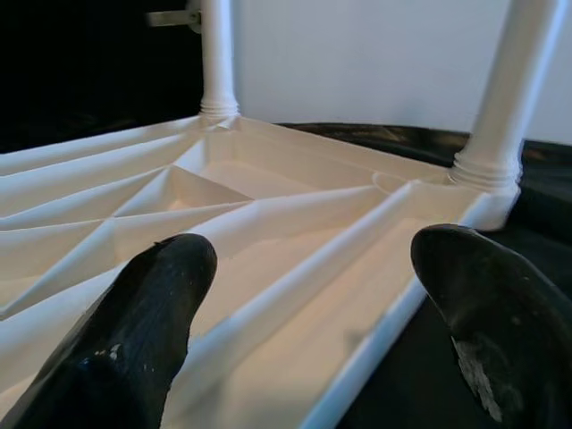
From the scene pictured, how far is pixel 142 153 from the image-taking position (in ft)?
1.161

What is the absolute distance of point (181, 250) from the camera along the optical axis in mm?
85

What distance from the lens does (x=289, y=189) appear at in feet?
1.189

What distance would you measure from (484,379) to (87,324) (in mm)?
77

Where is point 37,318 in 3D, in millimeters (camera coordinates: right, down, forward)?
(-104, 46, 150)

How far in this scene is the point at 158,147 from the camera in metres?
0.367

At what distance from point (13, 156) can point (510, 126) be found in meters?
0.405

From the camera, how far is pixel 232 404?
0.510ft

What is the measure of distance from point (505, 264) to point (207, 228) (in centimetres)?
17.5

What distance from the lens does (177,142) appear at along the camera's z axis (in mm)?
385

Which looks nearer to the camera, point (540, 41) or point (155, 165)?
point (540, 41)

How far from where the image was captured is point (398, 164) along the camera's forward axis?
0.321m

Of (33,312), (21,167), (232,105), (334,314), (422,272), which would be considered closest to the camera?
(422,272)

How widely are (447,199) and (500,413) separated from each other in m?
0.238

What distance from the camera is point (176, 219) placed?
22.6 centimetres

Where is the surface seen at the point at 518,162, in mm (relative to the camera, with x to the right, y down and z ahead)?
(186, -37, 281)

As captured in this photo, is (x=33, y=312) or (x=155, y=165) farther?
(x=155, y=165)

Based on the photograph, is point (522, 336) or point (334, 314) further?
point (334, 314)

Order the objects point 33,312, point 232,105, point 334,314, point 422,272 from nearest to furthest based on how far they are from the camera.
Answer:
point 422,272
point 33,312
point 334,314
point 232,105

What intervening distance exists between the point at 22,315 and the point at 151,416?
0.116m

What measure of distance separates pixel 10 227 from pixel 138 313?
21.2 centimetres

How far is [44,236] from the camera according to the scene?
0.206m

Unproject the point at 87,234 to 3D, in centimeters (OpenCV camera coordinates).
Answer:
(-11.6, 1.5, 21.1)
